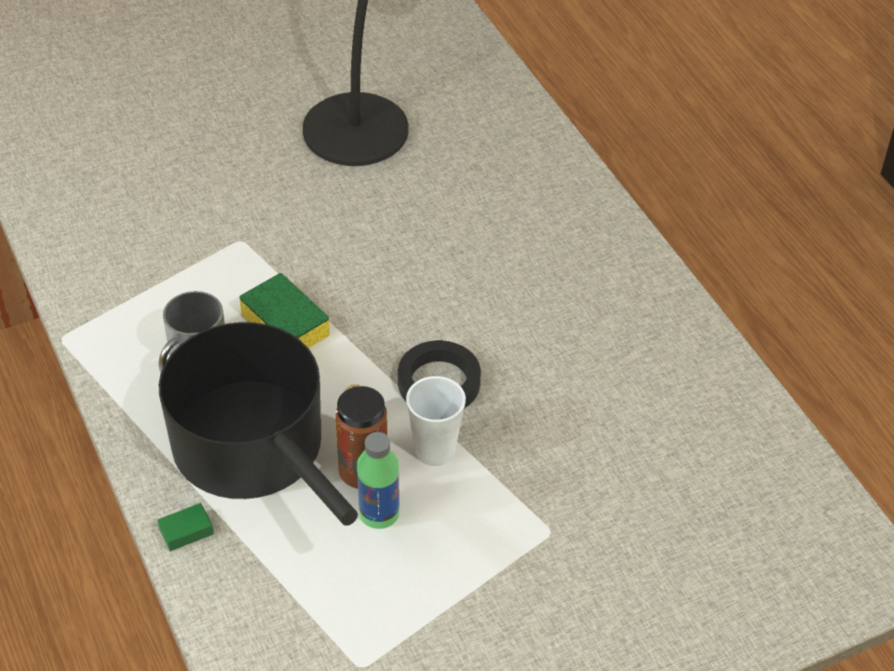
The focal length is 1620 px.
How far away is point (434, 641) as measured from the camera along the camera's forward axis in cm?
190.3

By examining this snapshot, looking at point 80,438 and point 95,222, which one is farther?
point 80,438

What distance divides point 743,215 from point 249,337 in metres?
1.700

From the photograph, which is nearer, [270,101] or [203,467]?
[203,467]

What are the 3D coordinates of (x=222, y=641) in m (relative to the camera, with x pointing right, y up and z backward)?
(-0.264, -0.358, -1.898)

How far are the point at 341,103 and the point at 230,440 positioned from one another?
0.668m

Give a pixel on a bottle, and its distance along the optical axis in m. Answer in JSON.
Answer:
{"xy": [378, 483], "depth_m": 1.939}

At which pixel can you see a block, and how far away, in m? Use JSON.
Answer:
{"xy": [185, 527], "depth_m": 1.980}

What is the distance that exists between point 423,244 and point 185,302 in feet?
1.228

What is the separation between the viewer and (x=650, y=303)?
2274mm

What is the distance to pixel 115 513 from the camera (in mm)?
2962

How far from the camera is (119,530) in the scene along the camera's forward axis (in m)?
2.938

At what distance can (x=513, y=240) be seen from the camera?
2353 mm

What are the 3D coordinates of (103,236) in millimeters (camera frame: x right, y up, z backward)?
(-497, 144, -2346)

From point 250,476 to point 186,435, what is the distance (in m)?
0.097

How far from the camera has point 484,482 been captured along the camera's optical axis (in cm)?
205.9

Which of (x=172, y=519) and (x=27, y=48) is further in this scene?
(x=27, y=48)

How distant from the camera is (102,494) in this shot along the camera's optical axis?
299.1cm

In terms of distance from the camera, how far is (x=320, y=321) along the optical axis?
218.8 cm
